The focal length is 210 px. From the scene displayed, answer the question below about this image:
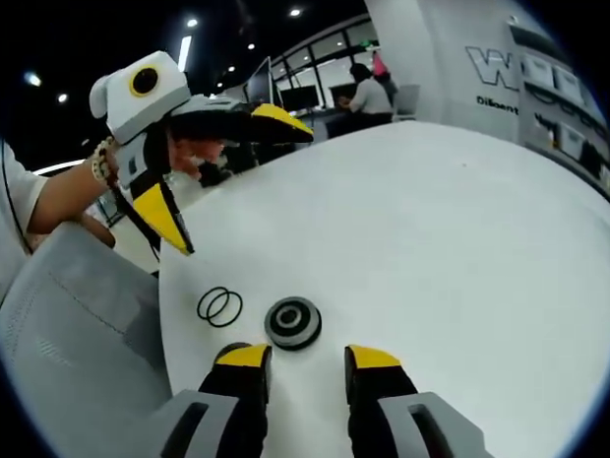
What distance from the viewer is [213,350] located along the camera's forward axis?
14.9cm

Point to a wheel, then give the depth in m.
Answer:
[292,321], 0.139 m

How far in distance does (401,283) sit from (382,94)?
2.112 meters

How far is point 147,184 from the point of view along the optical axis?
10.3 cm

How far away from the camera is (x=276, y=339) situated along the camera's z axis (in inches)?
5.16

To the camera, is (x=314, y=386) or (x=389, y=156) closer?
(x=314, y=386)

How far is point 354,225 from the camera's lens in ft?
0.827

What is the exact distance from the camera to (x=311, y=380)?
0.378 feet

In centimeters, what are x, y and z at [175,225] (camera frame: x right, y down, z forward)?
(-6.7, -0.3, 9.3)

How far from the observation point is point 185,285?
0.762 feet

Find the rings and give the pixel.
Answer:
(218, 304)

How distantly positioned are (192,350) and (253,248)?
0.146 meters

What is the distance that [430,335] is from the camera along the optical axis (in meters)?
0.118

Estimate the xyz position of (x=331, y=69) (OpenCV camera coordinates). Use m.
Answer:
(0.466, -3.012, 3.043)

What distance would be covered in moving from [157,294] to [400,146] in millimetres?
643

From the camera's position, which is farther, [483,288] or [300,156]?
[300,156]

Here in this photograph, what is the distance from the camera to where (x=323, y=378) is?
115mm

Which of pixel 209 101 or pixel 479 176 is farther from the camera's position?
pixel 479 176

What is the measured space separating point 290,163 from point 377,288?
46.1cm
